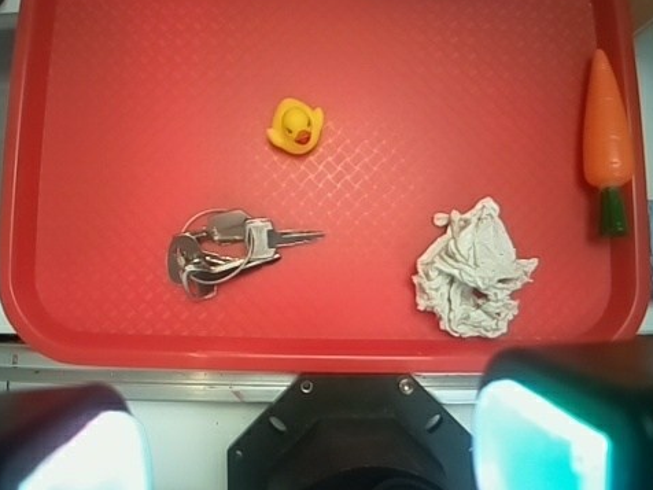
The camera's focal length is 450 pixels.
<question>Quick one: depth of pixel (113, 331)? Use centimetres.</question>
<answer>Approximately 28.5 centimetres.</answer>
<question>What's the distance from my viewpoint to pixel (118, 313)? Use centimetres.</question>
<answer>Approximately 28.6 centimetres.</answer>
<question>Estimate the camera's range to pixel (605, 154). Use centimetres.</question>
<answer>Approximately 28.5 centimetres.</answer>
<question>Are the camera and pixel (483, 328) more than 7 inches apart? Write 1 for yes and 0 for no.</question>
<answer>1</answer>
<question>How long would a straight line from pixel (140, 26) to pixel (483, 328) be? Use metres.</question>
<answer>Approximately 0.304 metres.</answer>
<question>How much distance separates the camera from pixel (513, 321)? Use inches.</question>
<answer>Approximately 11.5 inches.</answer>
